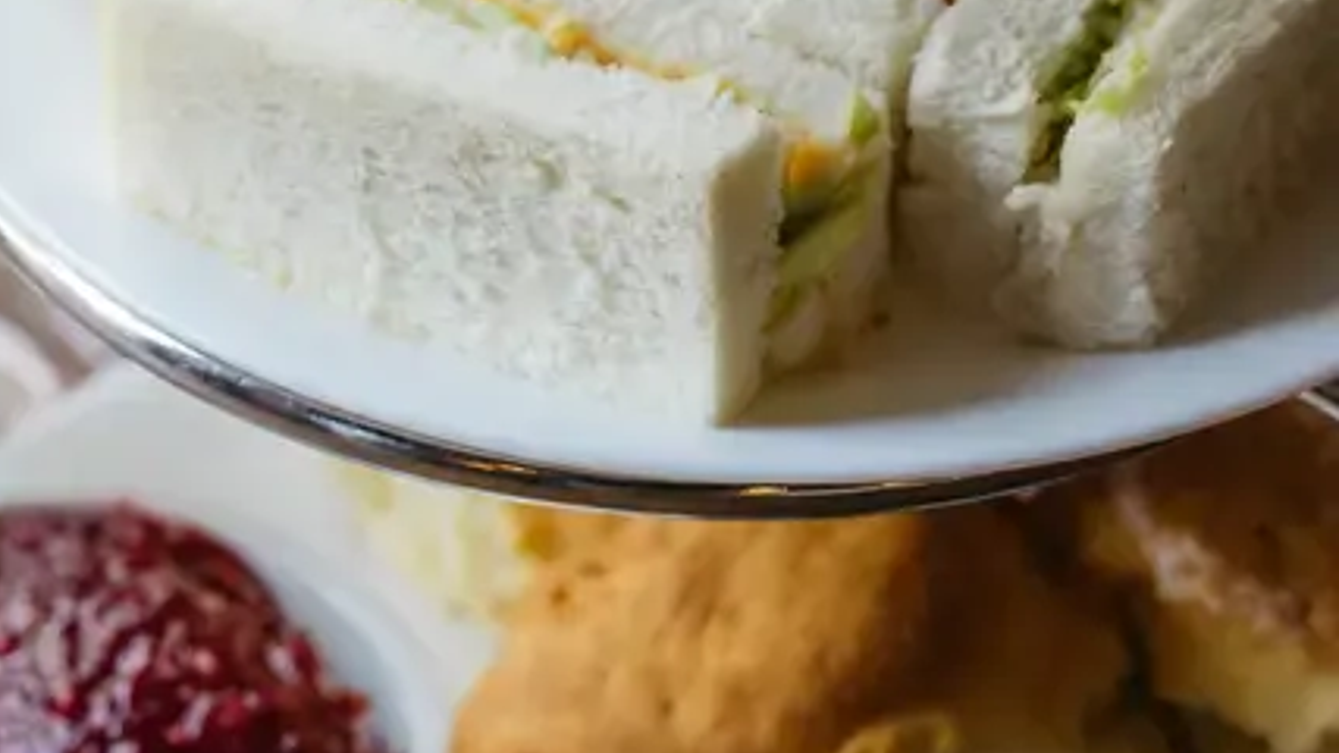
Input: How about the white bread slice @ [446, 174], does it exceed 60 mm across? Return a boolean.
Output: False
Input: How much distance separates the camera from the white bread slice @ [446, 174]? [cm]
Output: ~63.6 cm
